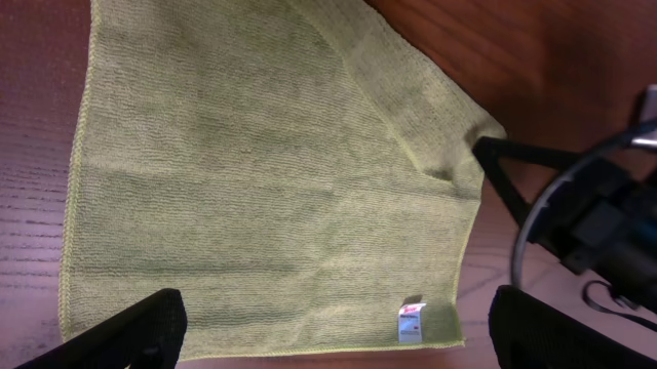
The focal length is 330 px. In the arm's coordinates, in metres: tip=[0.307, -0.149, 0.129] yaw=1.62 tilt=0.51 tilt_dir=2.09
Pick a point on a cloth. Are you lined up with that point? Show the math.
Cloth: pixel (274, 182)
Spot straight below the gripper: (234, 191)
Gap right in the picture ≈ 0.027 m
Gap up in the picture ≈ 0.004 m
Picture right, in the arm's axes = (cos(yaw), sin(yaw)) = (cos(1.62), sin(1.62)) = (-0.049, 0.999)
Picture up, in the arm's axes = (-sin(yaw), cos(yaw)) = (-0.999, -0.049)
Move = gap right · picture right + gap up · picture up = 0.027 · (-0.049, 0.999) + 0.004 · (-0.999, -0.049) = (-0.005, 0.027) m
Goal = tip + move = (0.307, -0.149) + (-0.005, 0.027) = (0.302, -0.122) m
Distance to move = √((-0.005)² + 0.027²) = 0.027 m
Lined up (within 0.02 m)? 0.027 ≥ 0.02, so no
